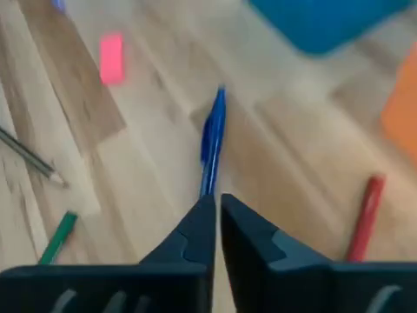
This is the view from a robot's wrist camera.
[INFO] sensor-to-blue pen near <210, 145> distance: 19.8 cm
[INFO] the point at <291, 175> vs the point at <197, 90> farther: The point at <197, 90>
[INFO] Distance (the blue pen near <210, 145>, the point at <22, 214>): 15.0 cm
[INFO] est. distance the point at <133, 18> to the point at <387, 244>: 26.8 cm
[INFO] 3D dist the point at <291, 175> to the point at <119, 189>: 11.9 cm
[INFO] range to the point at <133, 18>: 26.1 cm
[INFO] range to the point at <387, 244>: 16.7 cm
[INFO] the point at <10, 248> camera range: 19.3 cm
